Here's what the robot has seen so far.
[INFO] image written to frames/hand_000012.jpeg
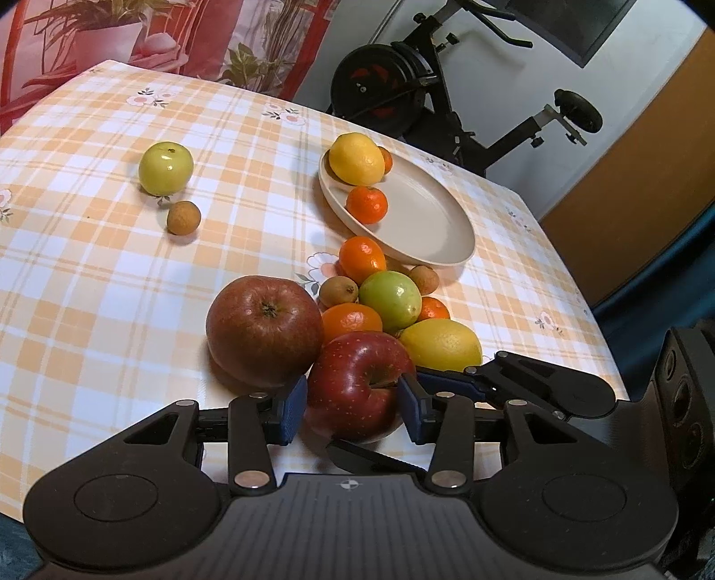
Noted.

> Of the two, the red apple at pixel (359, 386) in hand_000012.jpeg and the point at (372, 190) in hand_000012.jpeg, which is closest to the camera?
The red apple at pixel (359, 386) in hand_000012.jpeg
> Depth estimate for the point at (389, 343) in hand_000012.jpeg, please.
16.8 centimeters
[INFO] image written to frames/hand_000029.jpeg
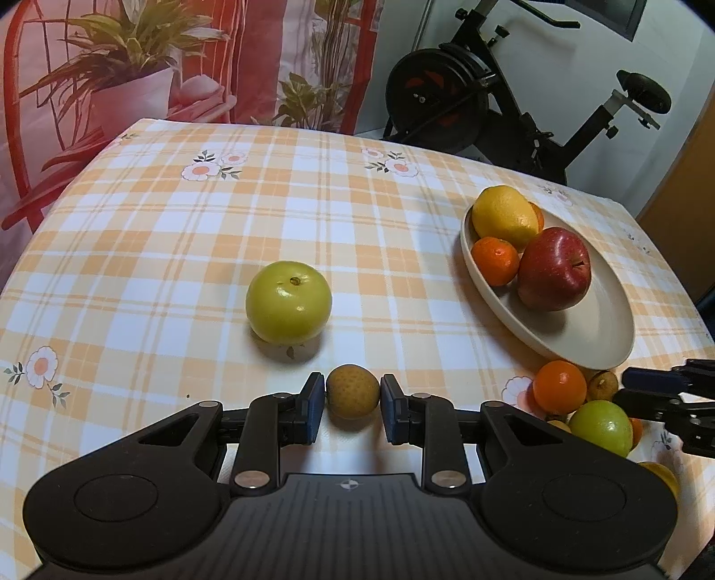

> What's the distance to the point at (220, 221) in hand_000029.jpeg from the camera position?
24.5 centimeters
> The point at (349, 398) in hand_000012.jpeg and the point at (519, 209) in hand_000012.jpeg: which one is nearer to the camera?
The point at (349, 398) in hand_000012.jpeg
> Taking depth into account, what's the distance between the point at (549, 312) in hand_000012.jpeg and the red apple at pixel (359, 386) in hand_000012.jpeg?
38.5 centimeters
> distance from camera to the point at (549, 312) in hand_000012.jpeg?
41.4 centimeters
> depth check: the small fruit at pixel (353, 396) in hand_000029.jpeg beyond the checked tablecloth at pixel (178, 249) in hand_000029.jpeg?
No
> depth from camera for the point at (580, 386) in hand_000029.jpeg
17.3 centimeters
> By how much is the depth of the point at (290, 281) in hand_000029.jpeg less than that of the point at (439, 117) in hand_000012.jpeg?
98.8 centimeters
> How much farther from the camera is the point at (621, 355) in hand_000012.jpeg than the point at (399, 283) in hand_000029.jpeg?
35.1 centimeters
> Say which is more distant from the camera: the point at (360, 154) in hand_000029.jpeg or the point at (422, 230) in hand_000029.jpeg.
The point at (360, 154) in hand_000029.jpeg
